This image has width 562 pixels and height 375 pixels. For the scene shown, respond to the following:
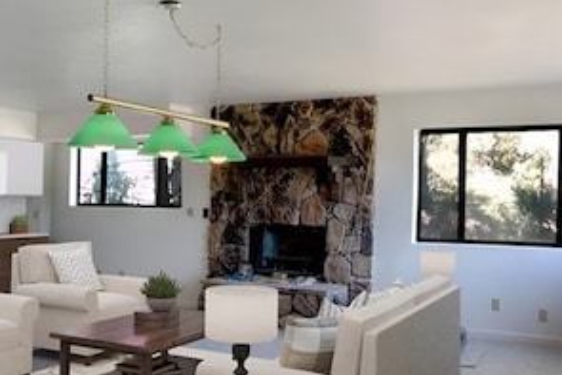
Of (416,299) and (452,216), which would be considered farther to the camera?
(452,216)

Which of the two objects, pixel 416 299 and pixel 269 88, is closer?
pixel 416 299

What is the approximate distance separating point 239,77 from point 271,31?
68.4 inches

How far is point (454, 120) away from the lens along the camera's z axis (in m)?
6.89

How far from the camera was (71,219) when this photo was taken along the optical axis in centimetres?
922

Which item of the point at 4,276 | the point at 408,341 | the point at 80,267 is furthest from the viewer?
the point at 4,276

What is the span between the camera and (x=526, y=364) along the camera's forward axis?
5.59 meters

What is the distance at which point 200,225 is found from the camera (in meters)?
8.21

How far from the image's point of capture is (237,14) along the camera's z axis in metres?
4.10

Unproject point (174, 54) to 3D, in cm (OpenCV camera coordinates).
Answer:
(-87, -109, 527)

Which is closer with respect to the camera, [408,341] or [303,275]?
[408,341]

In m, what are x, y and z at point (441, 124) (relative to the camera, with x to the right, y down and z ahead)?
(1.69, -0.67, 6.95)

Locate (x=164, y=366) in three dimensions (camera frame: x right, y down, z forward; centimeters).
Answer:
(-78, 120, 435)

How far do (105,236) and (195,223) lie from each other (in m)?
1.50

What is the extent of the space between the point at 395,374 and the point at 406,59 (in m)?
3.10

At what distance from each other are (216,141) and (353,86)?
2525 mm

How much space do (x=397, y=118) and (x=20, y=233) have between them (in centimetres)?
517

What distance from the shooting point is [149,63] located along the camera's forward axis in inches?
222

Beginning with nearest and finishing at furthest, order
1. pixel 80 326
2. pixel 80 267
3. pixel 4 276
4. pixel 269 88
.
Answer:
pixel 80 326
pixel 80 267
pixel 269 88
pixel 4 276

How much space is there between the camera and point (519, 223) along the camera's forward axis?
669 centimetres

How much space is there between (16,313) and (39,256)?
3.97 ft

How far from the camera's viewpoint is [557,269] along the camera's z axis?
252 inches

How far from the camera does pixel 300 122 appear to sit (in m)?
7.62
